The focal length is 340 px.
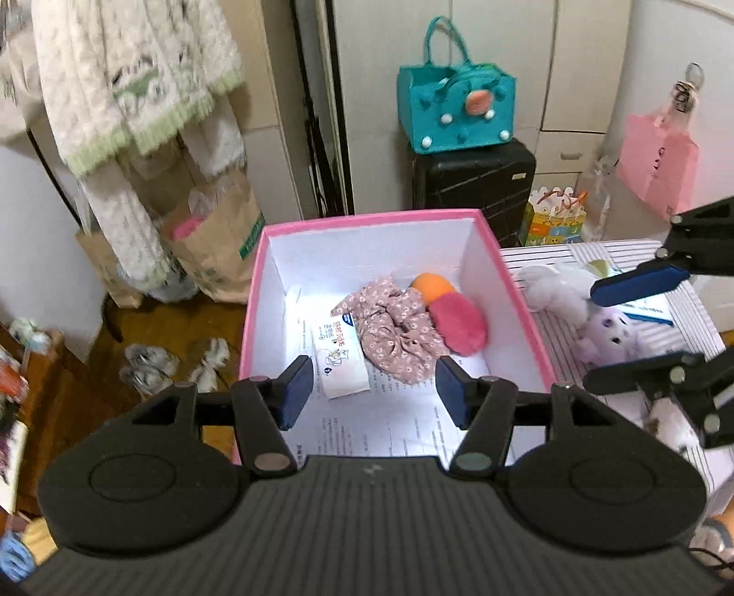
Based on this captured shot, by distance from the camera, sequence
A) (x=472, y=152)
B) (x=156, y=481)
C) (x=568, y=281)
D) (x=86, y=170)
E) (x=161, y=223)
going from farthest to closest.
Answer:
(x=161, y=223) → (x=472, y=152) → (x=86, y=170) → (x=568, y=281) → (x=156, y=481)

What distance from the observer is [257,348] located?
0.247 metres

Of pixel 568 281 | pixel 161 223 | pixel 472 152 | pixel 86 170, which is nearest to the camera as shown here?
pixel 568 281

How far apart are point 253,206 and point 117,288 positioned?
61.4 cm

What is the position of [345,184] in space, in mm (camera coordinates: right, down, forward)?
(-63, -252, 849)

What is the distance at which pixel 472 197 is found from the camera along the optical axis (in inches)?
35.66

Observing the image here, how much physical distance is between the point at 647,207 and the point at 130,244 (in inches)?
59.82

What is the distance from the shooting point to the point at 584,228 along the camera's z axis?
1.217 meters

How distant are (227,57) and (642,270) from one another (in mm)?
938

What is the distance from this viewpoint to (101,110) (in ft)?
1.291

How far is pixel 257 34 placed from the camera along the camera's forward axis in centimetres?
75.3

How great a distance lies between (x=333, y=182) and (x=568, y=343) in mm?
1165

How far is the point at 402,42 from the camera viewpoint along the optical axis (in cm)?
75.5

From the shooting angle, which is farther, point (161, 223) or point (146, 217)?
point (161, 223)

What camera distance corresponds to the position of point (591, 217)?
45.85 inches

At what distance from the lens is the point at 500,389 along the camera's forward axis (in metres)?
0.101

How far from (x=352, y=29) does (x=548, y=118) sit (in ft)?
2.355

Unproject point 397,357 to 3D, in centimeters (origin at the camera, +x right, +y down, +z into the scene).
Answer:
(2.4, 6.9, 30.8)

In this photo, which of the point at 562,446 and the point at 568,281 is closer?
the point at 562,446

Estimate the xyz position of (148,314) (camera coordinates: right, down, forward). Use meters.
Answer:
(-0.909, 0.129, 1.192)

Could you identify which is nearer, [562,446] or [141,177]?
[562,446]

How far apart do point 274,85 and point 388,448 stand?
40.24 inches

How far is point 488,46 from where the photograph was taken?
0.778 meters
